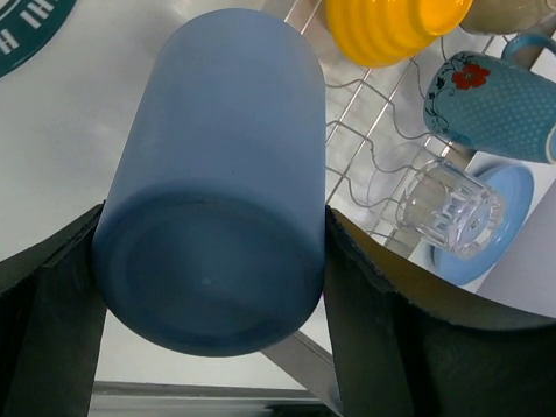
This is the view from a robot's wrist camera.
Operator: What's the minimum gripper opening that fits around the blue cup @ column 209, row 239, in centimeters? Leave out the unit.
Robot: 5.7
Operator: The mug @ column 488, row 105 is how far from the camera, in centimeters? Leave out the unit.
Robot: 37.0
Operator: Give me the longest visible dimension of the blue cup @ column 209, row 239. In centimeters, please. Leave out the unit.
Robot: 11.8
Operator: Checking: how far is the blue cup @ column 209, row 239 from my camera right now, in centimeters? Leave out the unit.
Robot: 11.0
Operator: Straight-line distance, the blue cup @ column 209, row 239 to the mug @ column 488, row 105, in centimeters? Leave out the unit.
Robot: 34.2
